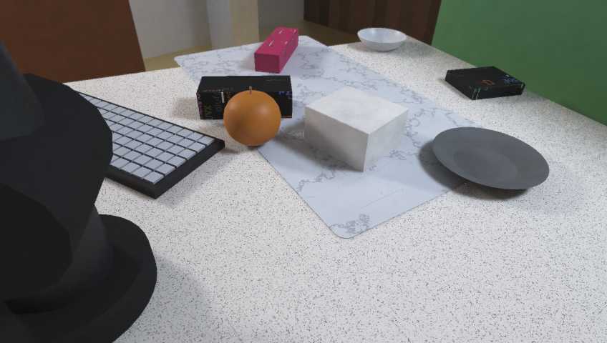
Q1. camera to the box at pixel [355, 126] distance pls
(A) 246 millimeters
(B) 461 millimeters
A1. B

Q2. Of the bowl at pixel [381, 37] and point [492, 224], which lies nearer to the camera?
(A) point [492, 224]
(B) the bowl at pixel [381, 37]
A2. A

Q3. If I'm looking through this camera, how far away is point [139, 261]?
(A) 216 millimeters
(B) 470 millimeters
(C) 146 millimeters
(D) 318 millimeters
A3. D

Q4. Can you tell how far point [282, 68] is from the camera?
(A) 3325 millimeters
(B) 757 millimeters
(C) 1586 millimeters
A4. B

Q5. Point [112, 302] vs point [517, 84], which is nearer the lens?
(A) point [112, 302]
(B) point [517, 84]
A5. A

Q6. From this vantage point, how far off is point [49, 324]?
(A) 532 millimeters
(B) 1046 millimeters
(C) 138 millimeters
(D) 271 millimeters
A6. D

